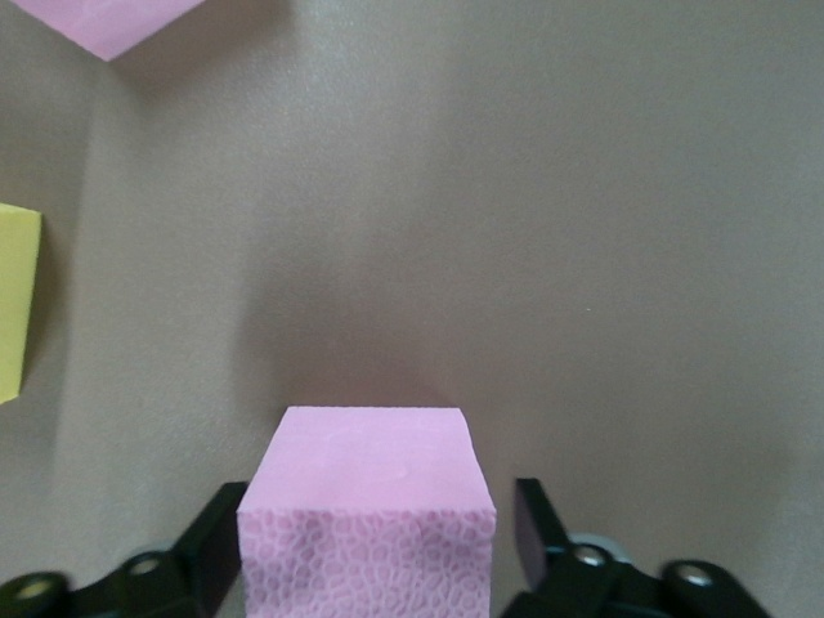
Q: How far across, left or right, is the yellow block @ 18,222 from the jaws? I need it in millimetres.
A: 106 mm left.
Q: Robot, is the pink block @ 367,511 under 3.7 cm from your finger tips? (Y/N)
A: N.
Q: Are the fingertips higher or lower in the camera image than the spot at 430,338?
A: Lower.
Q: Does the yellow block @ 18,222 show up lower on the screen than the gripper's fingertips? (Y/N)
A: N.
